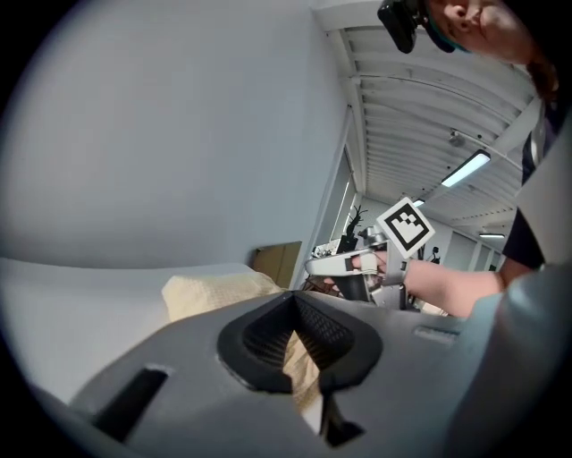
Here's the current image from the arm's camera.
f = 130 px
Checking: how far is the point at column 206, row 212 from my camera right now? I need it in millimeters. 445 millimeters.
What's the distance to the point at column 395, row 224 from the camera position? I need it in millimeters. 147 millimeters.
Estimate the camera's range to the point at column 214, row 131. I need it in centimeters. 36.0 centimeters.
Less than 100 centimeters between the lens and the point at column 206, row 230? Yes.
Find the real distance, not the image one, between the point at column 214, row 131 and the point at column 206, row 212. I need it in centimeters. 28.4 centimeters.
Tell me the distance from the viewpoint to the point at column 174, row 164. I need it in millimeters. 302 millimeters.
